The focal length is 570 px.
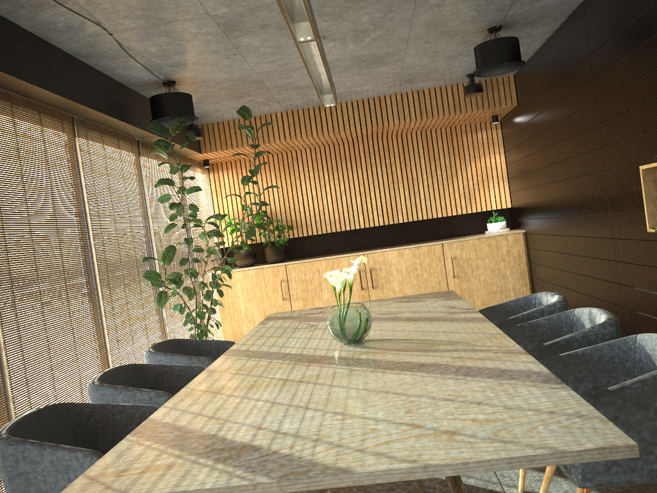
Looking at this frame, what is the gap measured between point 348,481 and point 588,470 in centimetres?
126

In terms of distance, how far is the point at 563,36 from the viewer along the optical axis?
19.7ft

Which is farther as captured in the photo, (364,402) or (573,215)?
(573,215)

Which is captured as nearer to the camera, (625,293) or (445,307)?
(445,307)

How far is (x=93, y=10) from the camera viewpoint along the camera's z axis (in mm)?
4150

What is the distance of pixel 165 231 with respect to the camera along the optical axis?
21.4 feet

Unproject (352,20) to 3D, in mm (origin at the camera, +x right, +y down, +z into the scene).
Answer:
(215, -2015, 5084)

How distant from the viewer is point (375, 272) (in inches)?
348

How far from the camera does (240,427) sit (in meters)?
2.30

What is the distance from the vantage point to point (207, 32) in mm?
4876

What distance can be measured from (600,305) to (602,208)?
1081 mm

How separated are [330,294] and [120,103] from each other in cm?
435

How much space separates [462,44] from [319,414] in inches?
202

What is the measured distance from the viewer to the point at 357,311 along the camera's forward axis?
141 inches

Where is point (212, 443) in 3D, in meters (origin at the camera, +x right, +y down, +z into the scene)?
(-0.44, 0.75, 2.15)

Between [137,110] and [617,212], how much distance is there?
16.5 ft

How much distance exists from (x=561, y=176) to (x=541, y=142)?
0.76m

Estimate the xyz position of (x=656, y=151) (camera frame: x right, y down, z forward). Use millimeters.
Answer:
(2547, -740, 4417)

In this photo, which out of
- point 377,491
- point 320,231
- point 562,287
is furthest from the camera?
point 320,231

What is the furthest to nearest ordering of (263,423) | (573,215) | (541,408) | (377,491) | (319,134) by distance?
(319,134)
(573,215)
(377,491)
(263,423)
(541,408)

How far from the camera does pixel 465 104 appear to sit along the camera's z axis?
8.20m

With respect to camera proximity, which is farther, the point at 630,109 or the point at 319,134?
the point at 319,134

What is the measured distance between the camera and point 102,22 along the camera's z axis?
438 centimetres
